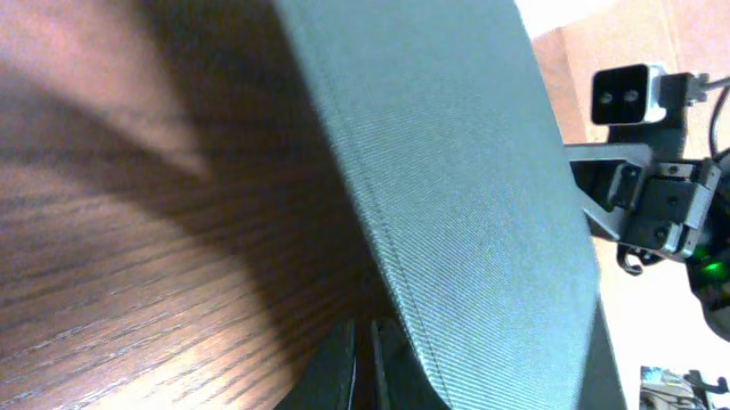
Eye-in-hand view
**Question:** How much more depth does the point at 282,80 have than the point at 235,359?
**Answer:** Around 3.9 centimeters.

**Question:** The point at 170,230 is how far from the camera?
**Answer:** Around 12.2 centimeters.

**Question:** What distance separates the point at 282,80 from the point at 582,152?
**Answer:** Around 19.4 centimeters.

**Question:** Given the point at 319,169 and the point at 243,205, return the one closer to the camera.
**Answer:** The point at 243,205.

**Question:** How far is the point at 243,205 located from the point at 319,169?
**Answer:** Around 4.7 centimeters.

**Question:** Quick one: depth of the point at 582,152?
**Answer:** Around 24.0 centimeters.

